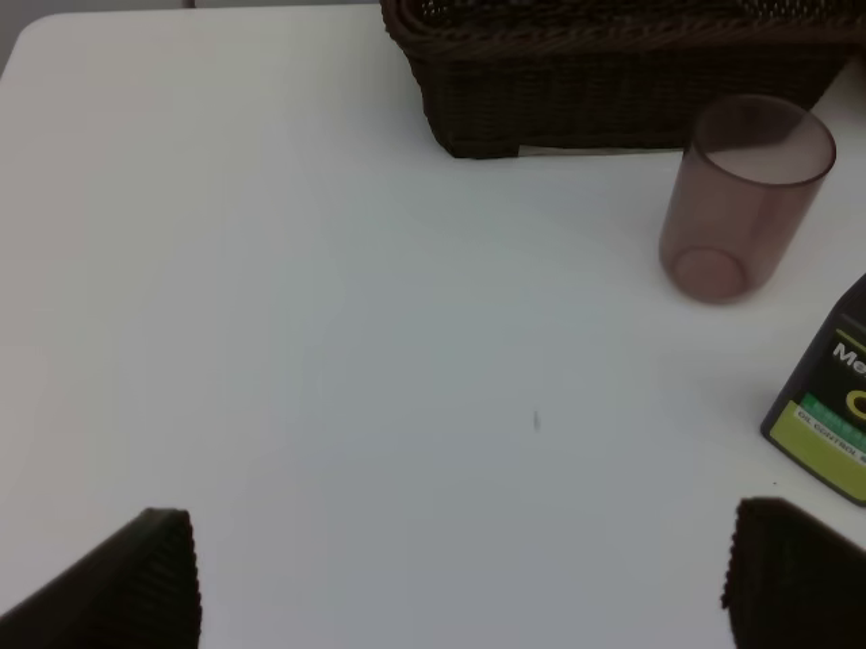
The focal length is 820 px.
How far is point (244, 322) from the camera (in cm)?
47.2
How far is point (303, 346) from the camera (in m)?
0.461
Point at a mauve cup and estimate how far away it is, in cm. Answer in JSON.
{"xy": [743, 196], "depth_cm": 41.0}
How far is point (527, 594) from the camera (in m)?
0.369
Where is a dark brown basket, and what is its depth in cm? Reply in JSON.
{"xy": [608, 81], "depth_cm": 50.4}
